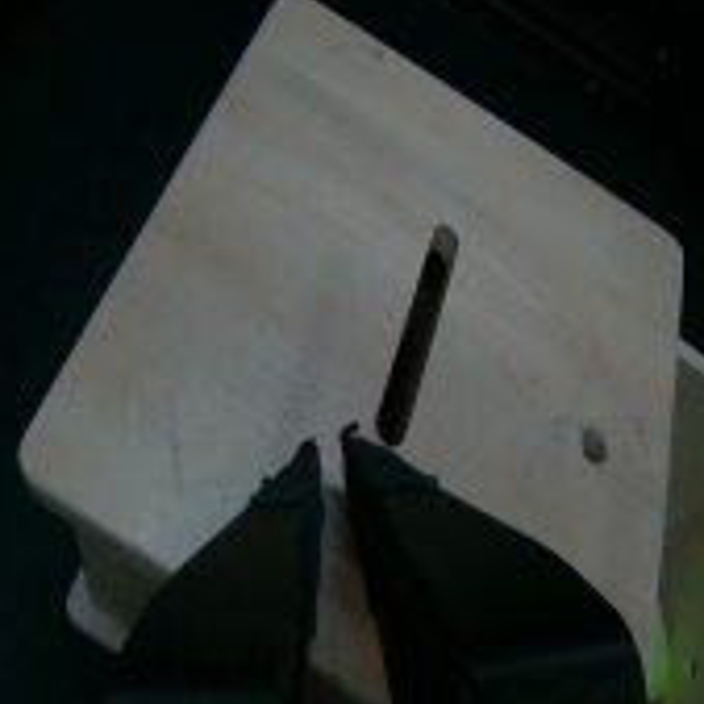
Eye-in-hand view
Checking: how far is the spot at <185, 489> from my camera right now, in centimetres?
about 14.2 centimetres
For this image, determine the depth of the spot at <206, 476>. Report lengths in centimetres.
about 14.4 centimetres
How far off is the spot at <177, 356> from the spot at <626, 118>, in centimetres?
about 35.8 centimetres
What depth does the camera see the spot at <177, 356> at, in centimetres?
about 15.2 centimetres
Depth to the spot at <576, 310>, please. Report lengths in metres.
about 0.185 metres
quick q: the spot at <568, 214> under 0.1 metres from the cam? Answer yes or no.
no
